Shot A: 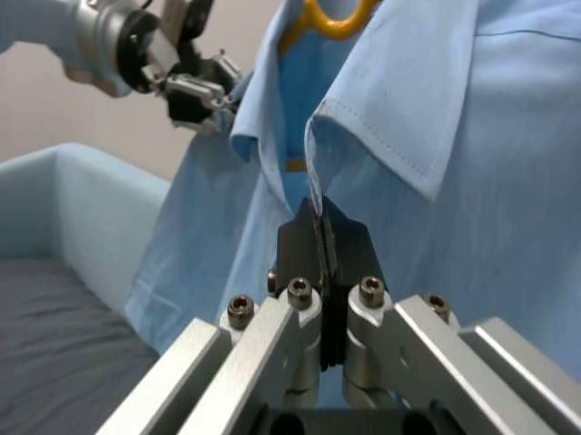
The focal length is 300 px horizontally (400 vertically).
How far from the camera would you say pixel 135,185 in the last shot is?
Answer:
94.2 centimetres
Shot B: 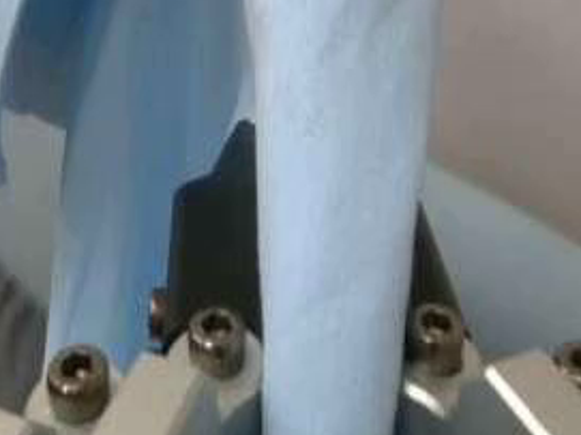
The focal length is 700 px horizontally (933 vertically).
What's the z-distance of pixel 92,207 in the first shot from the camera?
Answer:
107.7 centimetres
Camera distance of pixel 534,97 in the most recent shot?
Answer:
60.1 centimetres
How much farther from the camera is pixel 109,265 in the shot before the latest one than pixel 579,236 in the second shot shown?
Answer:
41.9 centimetres
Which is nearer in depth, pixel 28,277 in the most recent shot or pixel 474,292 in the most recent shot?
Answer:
pixel 474,292 in the most recent shot
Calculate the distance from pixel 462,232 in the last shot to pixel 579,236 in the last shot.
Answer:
9.6 centimetres
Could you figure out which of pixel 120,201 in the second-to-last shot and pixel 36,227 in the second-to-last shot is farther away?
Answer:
pixel 36,227 in the second-to-last shot
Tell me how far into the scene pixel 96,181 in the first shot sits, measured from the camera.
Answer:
105.2 centimetres
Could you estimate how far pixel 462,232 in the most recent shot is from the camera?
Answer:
65.6 centimetres
